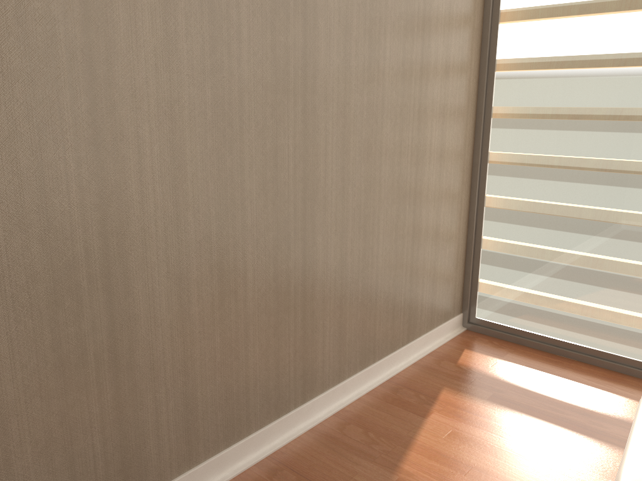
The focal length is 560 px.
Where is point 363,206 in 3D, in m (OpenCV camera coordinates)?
(0.23, -0.18, 2.98)

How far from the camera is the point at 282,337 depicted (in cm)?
264

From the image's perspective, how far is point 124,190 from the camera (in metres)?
1.90

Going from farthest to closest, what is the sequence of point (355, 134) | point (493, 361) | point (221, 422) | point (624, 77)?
point (493, 361) → point (624, 77) → point (355, 134) → point (221, 422)

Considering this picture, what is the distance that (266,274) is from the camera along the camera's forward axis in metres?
2.49

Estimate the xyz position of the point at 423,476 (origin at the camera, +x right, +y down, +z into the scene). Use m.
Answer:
(0.46, 1.06, 2.49)

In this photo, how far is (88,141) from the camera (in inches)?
69.9

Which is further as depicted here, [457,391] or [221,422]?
[457,391]

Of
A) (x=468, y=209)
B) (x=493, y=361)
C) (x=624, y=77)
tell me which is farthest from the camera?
(x=468, y=209)

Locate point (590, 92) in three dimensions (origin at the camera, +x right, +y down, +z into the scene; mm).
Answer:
(1625, -893, 3347)

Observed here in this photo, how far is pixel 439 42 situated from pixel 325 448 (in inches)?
93.3

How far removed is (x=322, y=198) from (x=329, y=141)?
27cm

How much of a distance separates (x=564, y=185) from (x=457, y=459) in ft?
6.21

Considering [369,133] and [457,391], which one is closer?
[369,133]

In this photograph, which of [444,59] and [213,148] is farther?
[444,59]

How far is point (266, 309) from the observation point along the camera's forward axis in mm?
2531

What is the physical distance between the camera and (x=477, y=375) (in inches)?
135

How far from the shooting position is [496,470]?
8.32 ft

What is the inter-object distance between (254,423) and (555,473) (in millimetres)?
1393

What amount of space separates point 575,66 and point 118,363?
305cm

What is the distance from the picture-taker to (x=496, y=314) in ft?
13.1

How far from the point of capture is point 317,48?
251 cm

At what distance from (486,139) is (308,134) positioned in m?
1.75
